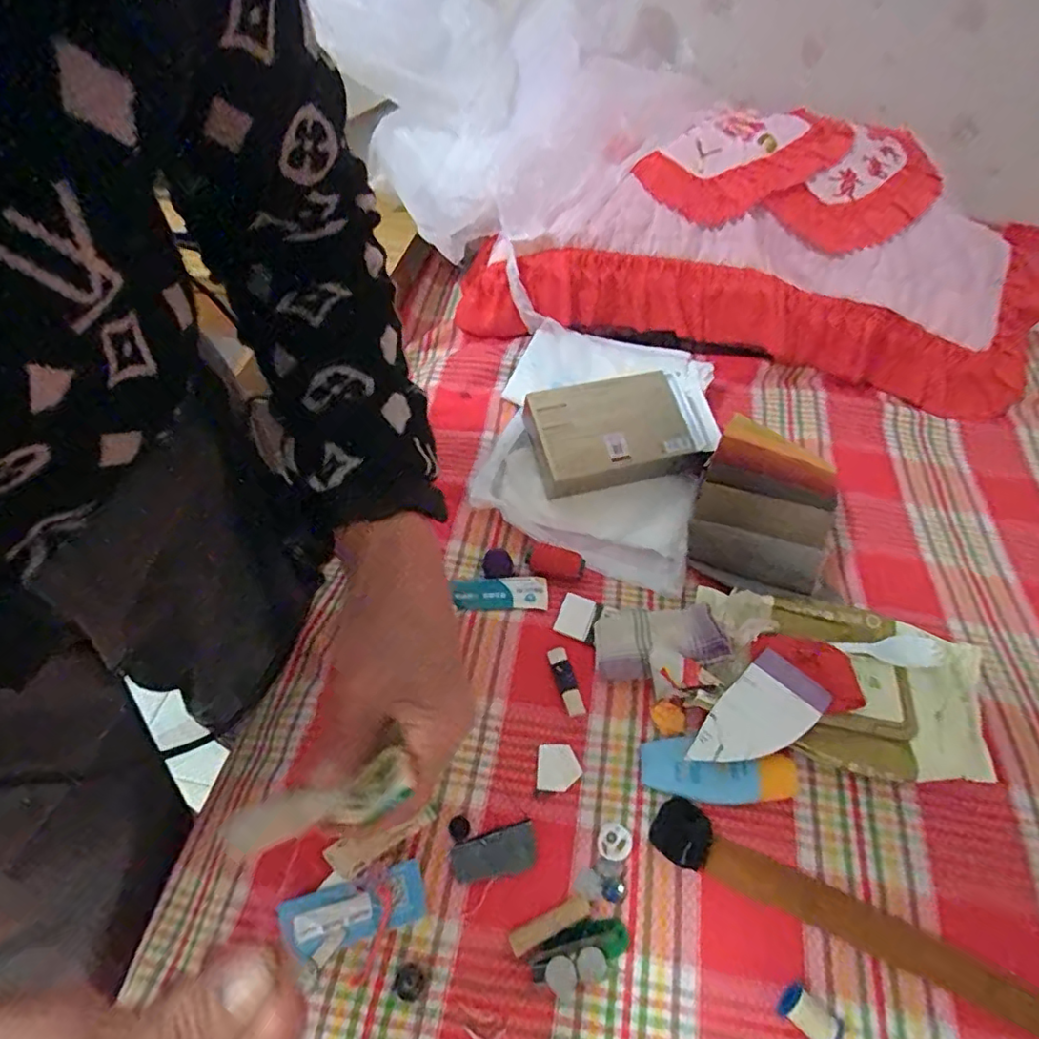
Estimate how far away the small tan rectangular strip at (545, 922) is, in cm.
37.7
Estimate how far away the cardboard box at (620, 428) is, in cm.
60.5
